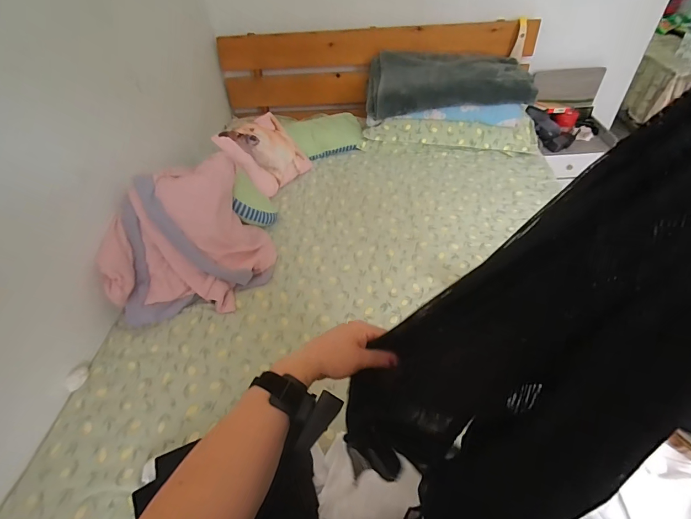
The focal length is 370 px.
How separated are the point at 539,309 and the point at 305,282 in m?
0.85

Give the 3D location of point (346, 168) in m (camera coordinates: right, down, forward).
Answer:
(0.004, -0.395, 1.581)

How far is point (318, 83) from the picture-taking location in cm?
183.5

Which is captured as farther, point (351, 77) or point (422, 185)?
point (351, 77)

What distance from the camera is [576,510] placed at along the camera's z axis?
352 mm

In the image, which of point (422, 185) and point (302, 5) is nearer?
point (422, 185)

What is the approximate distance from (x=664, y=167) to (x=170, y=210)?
42.39 inches

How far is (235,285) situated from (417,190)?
0.78m

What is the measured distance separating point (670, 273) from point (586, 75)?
1828 mm

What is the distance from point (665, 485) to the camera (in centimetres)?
56.8

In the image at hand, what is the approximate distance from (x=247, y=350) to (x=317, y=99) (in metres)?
1.42

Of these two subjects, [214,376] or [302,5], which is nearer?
[214,376]

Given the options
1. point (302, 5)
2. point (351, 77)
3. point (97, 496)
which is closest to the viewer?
point (97, 496)

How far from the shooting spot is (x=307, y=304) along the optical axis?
1038 mm

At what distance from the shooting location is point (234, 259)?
1.10 meters

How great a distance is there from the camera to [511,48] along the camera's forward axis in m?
1.66

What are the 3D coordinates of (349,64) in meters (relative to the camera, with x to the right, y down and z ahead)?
(0.020, -0.940, 1.762)

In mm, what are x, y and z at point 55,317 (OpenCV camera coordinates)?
(-665, 132, 839)

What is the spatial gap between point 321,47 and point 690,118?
1.77 metres

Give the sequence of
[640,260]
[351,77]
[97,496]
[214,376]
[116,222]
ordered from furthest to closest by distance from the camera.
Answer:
[351,77] → [116,222] → [214,376] → [97,496] → [640,260]

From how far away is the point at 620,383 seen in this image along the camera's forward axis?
0.28 metres

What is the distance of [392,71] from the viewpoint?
1538 millimetres

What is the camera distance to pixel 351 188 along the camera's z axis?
1463 millimetres
